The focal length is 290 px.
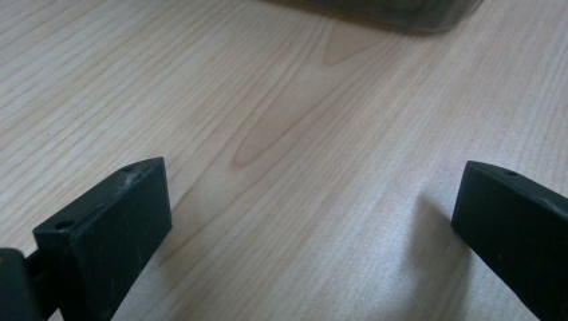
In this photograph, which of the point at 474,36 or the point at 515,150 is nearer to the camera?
the point at 515,150

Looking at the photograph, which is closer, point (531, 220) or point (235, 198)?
point (531, 220)

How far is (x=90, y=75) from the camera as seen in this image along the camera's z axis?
0.122 m

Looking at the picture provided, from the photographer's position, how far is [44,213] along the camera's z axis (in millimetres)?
97

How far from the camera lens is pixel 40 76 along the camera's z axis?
0.122 metres

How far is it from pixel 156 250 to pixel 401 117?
0.100 metres

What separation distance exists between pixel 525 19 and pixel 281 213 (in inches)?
5.95

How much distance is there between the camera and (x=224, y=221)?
9.7 cm

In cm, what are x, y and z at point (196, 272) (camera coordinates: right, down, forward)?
(-2.7, 3.5, 9.0)

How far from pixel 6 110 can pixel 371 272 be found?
0.491ft

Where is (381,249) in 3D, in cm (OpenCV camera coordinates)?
(3.1, 2.9, 9.4)

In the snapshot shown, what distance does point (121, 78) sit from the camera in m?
0.122

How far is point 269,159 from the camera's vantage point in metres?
0.106

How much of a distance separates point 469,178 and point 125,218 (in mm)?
89

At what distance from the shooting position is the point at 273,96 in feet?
0.388

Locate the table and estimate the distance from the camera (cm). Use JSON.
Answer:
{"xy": [281, 121], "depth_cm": 11.4}

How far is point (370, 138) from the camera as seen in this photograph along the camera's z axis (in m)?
0.111

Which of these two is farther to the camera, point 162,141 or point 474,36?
point 474,36
